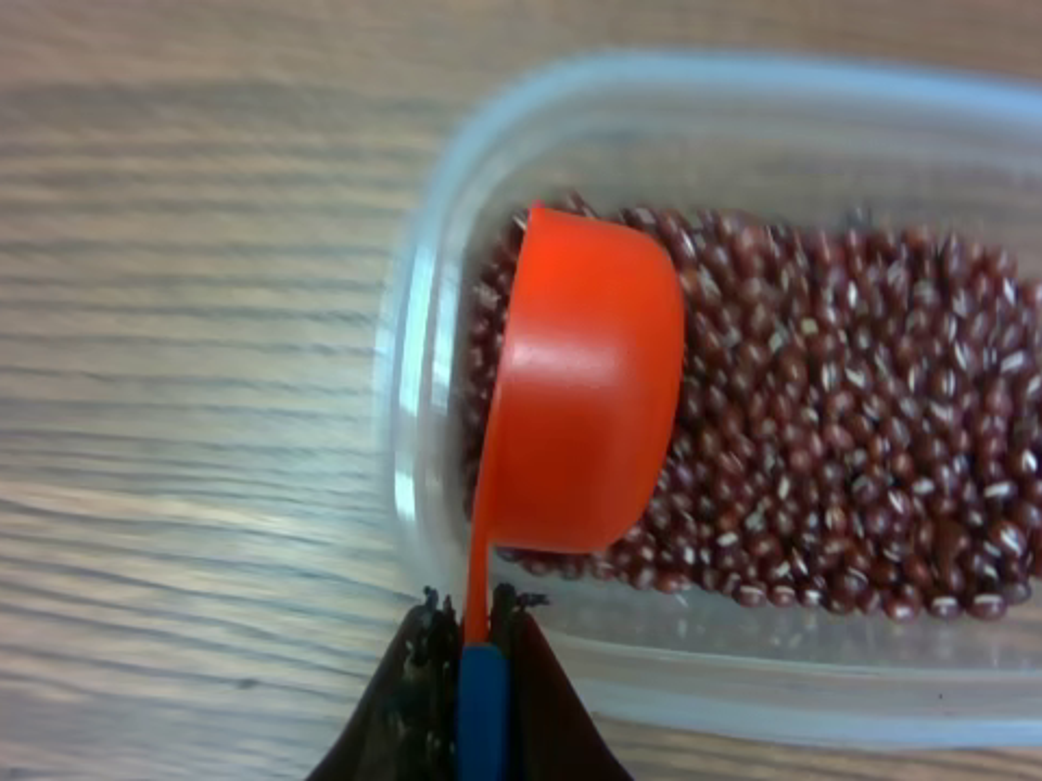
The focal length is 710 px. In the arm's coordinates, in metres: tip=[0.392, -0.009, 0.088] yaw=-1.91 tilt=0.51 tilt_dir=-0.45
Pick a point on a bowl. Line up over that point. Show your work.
Bowl: pixel (793, 139)
Spot straight below the gripper: (471, 546)
Error right in the picture ≈ 0.063 m
Error up in the picture ≈ 0.088 m
Picture right, in the arm's axes = (cos(yaw), sin(yaw)) = (cos(-1.91), sin(-1.91)) = (-0.333, -0.943)
Picture up, in the arm's axes = (-sin(yaw), cos(yaw)) = (0.943, -0.333)
Move = error right * picture right + error up * picture up = 0.063 * (-0.333, -0.943) + 0.088 * (0.943, -0.333) = (0.062, -0.089) m
New position = tip + move = (0.392, -0.009) + (0.062, -0.089) = (0.454, -0.098) m
Length of the move = sqrt(0.062^2 + (-0.089)^2) = 0.108 m
Lined up to begin with (within 0.02 m)? 0.108 >= 0.02, so no
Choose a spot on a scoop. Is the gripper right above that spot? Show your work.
Scoop: pixel (580, 415)
Spot straight below the gripper: (471, 546)
Error right in the picture ≈ 0.016 m
Error up in the picture ≈ 0.032 m
Picture right, in the arm's axes = (cos(yaw), sin(yaw)) = (cos(-1.91), sin(-1.91)) = (-0.333, -0.943)
Picture up, in the arm's axes = (-sin(yaw), cos(yaw)) = (0.943, -0.333)
Move = error right * picture right + error up * picture up = 0.016 * (-0.333, -0.943) + 0.032 * (0.943, -0.333) = (0.025, -0.026) m
New position = tip + move = (0.392, -0.009) + (0.025, -0.026) = (0.417, -0.035) m
Length of the move = sqrt(0.025^2 + (-0.026)^2) = 0.036 m
Lined up (within 0.02 m)? 0.036 >= 0.02, so no
